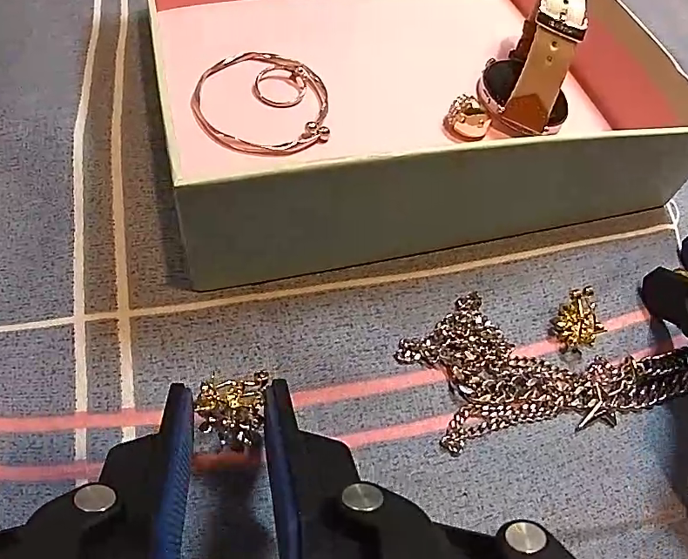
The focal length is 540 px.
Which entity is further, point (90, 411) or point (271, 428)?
point (90, 411)

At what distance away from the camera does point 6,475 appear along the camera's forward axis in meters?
0.112

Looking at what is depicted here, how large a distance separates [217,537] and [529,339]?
108 mm

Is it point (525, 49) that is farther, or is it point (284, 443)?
point (525, 49)

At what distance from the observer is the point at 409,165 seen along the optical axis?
0.407 feet

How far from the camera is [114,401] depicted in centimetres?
13.1

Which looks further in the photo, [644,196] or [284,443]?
[644,196]

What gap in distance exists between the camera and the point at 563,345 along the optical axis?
16.3cm

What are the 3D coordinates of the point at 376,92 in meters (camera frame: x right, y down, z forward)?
(0.015, -0.073, 0.202)

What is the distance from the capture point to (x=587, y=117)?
8.63 inches

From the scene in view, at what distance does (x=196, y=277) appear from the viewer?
0.142 m

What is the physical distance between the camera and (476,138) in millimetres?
198

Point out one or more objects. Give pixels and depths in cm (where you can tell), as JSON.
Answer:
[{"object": "gold star earring", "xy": [578, 320], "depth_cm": 16.5}, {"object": "gold cluster earring", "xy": [231, 410], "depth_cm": 12.2}, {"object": "watch", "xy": [536, 66], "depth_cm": 17.8}, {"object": "thin bangle", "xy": [257, 101]}]

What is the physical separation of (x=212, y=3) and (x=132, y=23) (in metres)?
0.038

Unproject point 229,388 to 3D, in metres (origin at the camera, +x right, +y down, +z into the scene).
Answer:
(-0.027, 0.027, 0.126)

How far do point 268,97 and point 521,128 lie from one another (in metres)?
0.100

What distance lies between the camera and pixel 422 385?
0.149 meters

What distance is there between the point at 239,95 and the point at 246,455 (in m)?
0.130
